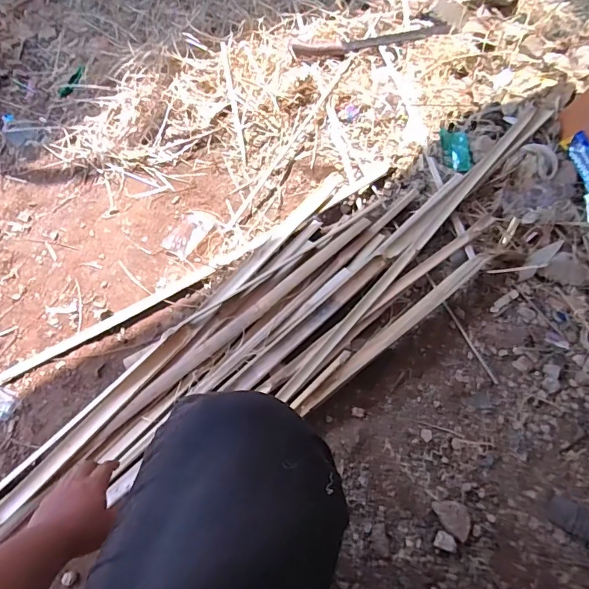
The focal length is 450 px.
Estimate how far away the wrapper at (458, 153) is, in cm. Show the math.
Opposite edges: (453, 130), (459, 173)
True size parallel to the image plane: about 9.4 cm
Size in the image = sqrt((459 - 453)^2 + (173 - 130)^2) = 43 px
Distance from the camera = focal length * true size / size in the image = 450 * 9.4 / 43 = 98.4 cm
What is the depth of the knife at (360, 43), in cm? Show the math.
Opposite edges: (292, 50), (450, 30)
True size parallel to the image plane: about 39.1 cm
Size in the image = sqrt((450 - 292)^2 + (50 - 30)^2) = 159 px
Distance from the camera = focal length * true size / size in the image = 450 * 39.1 / 159 = 110.7 cm
